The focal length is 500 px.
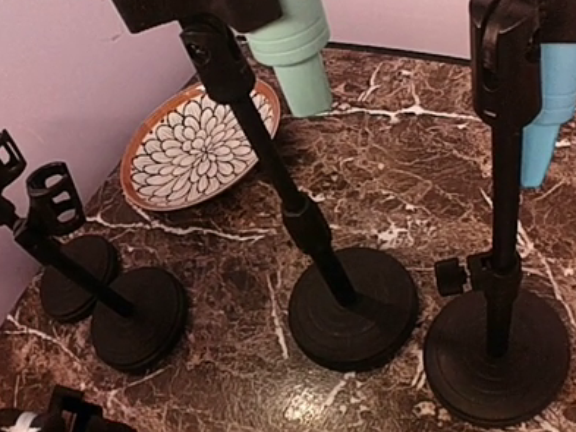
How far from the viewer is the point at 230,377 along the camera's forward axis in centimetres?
41.5

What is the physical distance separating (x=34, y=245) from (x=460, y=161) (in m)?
0.389

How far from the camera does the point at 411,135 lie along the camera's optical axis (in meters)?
0.504

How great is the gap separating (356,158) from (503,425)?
29.9 cm

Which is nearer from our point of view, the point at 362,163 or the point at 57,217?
the point at 57,217

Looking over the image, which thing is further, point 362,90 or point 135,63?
point 135,63

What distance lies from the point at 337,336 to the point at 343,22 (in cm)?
43.0

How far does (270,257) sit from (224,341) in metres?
0.092

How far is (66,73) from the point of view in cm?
60.9

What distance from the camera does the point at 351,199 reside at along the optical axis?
1.578 ft

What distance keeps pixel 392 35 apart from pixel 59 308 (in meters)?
0.517

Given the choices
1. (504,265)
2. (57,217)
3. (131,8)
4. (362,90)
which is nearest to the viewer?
(131,8)

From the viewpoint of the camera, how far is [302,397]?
38.2cm

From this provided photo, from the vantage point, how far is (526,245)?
0.388m

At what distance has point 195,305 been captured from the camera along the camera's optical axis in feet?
1.551

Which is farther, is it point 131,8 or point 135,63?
point 135,63

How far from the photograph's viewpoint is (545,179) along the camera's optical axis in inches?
16.39

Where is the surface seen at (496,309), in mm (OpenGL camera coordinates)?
(118, -53, -265)

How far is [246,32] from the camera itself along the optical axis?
172mm

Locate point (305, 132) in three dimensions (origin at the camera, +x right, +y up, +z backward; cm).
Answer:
(1.9, 9.4, -56.0)

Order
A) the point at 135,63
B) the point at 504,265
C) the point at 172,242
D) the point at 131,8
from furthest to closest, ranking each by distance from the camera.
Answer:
1. the point at 135,63
2. the point at 172,242
3. the point at 504,265
4. the point at 131,8

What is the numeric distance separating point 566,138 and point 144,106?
1.889 ft

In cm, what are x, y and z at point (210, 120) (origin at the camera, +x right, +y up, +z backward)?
(-9.7, 11.8, -61.5)
